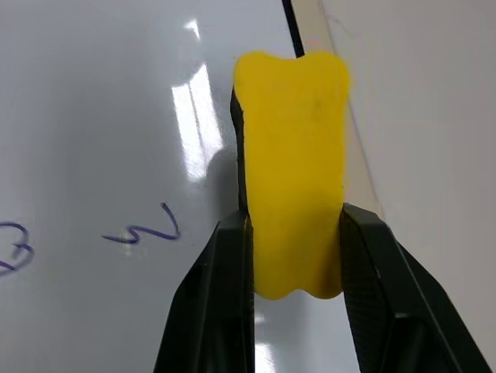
the eraser width (real) (inches): 1
the eraser camera range (inches): 4
